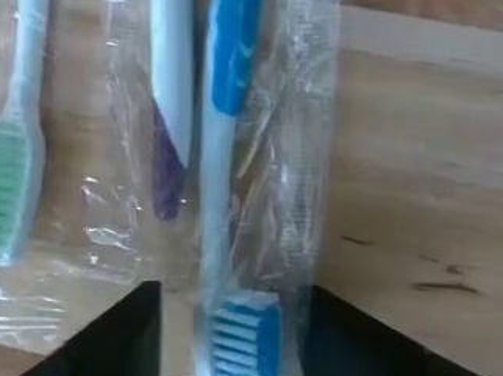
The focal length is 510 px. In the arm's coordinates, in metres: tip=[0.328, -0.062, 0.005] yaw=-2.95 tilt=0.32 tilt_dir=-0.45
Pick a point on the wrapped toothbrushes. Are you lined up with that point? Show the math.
Wrapped toothbrushes: at (225, 155)
Where the gripper would land: (244, 309)
Offset right in the image ≈ -0.003 m
Offset up in the image ≈ 0.034 m
Image right, in the arm's axes = (cos(yaw), sin(yaw)) = (cos(-2.95), sin(-2.95)) = (-0.982, -0.190)
Image up, in the arm's axes = (-sin(yaw), cos(yaw)) = (0.190, -0.982)
Move = offset right × image right + offset up × image up = -0.003 × (-0.982, -0.190) + 0.034 × (0.190, -0.982) = (0.009, -0.033) m
New position = tip + move = (0.328, -0.062) + (0.009, -0.033) = (0.337, -0.095) m
Length of the move = √(0.009² + (-0.033)²) = 0.034 m
Lined up (within 0.02 m)? 0.034 ≥ 0.02, so no
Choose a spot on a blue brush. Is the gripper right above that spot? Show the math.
Blue brush: at (239, 365)
Where the gripper would land: (244, 309)
Offset right in the image ≈ 0.002 m
Offset up in the image ≈ -0.005 m
Image right, in the arm's axes = (cos(yaw), sin(yaw)) = (cos(-2.95), sin(-2.95)) = (-0.982, -0.190)
Image up, in the arm's axes = (-sin(yaw), cos(yaw)) = (0.190, -0.982)
Move = offset right × image right + offset up × image up = 0.002 × (-0.982, -0.190) + (-0.005) × (0.190, -0.982) = (-0.003, 0.005) m
New position = tip + move = (0.328, -0.062) + (-0.003, 0.005) = (0.325, -0.057) m
Length of the move = √((-0.003)² + 0.005²) = 0.006 m
Lined up (within 0.02 m)? 0.006 < 0.02, so yes
